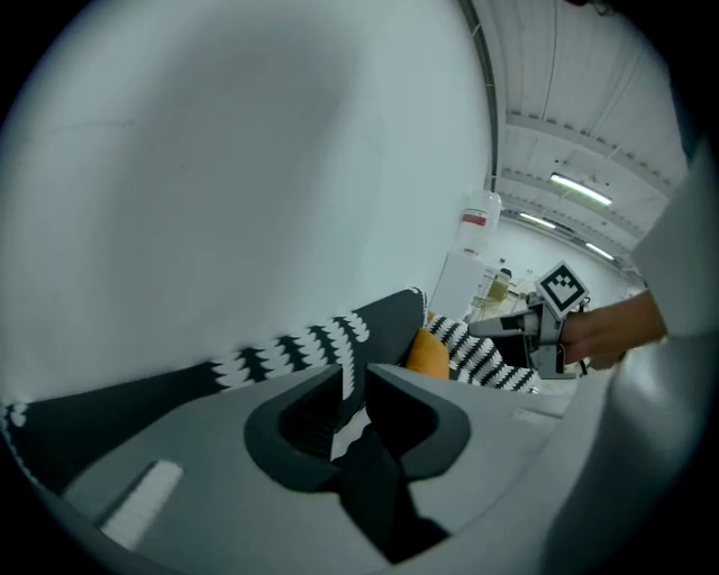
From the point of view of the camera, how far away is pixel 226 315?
0.196 metres

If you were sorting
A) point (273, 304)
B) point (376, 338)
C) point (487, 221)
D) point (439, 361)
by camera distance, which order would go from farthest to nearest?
point (487, 221) → point (439, 361) → point (376, 338) → point (273, 304)

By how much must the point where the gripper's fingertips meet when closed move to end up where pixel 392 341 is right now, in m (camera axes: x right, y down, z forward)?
(0.093, 0.115, 0.379)

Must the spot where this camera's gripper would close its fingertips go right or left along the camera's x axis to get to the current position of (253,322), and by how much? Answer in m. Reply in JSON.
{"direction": "left", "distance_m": 0.168}

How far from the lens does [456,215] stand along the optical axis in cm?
96.5

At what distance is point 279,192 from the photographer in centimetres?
20.4

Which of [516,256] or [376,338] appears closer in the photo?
[376,338]

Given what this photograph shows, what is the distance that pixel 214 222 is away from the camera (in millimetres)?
156

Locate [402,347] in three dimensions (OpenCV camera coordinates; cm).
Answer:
(14.9, 21.1, 55.1)

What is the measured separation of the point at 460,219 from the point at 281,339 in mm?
1304

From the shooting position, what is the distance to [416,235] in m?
0.582

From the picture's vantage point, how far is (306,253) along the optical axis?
27.2cm

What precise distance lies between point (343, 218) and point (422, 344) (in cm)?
53.9

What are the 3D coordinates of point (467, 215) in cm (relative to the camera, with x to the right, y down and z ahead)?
(77.0, -50.4, 102.8)

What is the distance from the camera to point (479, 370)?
60.5 centimetres

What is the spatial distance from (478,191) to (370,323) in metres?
1.282

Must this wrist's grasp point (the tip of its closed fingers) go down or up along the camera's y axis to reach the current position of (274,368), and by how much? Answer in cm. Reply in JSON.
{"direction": "down", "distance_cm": 7.1}

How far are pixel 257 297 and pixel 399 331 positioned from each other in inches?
16.68

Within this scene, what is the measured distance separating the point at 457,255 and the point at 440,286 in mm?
253

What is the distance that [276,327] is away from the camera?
26.2 cm

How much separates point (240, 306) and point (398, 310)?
0.437 meters

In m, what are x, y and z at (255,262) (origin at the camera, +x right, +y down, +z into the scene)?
(-0.143, -0.033, 0.212)

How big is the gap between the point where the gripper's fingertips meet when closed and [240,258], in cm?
20.5

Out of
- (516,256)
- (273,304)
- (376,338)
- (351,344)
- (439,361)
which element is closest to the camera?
(273,304)

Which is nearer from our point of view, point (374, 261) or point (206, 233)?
point (206, 233)

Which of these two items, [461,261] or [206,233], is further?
[461,261]

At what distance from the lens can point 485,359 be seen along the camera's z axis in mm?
598
